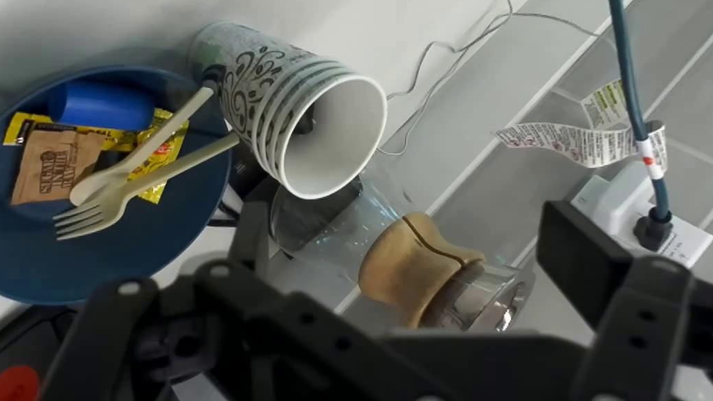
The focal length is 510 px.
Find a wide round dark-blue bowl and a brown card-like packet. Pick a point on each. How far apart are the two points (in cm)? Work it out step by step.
Wide round dark-blue bowl: pixel (38, 270), depth ≈ 34.1 cm
Brown card-like packet: pixel (59, 157), depth ≈ 34.5 cm
Offset across the image ≈ 7.7 cm
Depth offset = 34.5 - 34.1 = 0.4 cm
Straight-line distance = sqrt(offset across the image^2 + depth offset^2) = sqrt(7.7^2 + 0.4^2) = 7.7 cm
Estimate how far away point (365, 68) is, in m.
0.53
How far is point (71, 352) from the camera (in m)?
0.09
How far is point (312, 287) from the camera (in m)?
0.56
